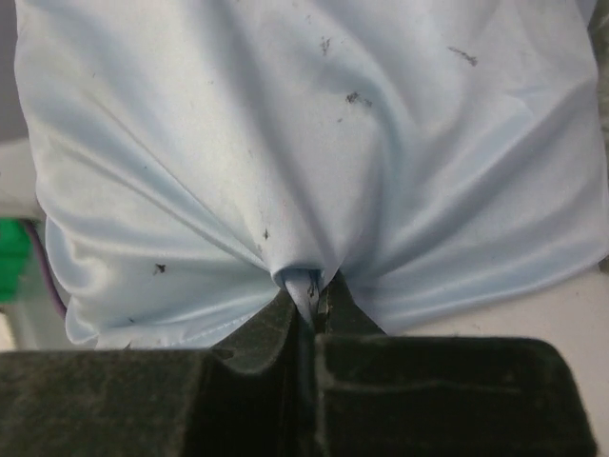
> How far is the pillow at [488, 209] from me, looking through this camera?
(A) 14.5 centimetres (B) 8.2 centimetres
(A)
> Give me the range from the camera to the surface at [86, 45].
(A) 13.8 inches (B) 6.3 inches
(B)
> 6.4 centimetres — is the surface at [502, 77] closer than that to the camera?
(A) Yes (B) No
(B)
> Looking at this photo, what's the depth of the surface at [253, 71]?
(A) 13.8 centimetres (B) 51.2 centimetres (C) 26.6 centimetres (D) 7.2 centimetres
(A)
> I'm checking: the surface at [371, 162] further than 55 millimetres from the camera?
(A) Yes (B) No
(A)
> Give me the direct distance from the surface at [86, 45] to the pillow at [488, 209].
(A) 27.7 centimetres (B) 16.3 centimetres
(B)
